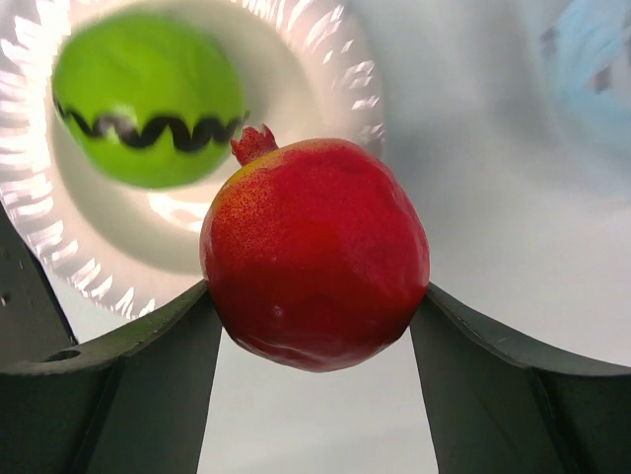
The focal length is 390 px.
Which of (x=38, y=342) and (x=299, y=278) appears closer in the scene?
(x=299, y=278)

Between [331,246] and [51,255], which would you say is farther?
[51,255]

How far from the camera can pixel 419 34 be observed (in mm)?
224

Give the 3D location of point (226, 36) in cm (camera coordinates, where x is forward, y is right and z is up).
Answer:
(21.3, -4.7, 10.8)

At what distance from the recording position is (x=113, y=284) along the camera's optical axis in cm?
22.2

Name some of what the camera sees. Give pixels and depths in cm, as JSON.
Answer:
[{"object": "pomegranate", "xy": [315, 252], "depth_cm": 10.7}]

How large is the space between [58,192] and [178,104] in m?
0.104

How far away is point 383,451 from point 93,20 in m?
0.323

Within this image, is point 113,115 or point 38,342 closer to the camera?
point 113,115

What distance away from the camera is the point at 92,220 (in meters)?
0.219

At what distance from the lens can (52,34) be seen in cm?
19.7

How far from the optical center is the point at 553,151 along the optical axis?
0.233 meters

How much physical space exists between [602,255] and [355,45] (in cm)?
20.6

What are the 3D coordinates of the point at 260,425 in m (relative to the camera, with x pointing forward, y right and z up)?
(0.276, -0.037, -0.137)

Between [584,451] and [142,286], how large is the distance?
0.713ft

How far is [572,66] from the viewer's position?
22.3 cm

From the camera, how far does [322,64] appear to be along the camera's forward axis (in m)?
0.198

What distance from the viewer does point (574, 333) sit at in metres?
0.257
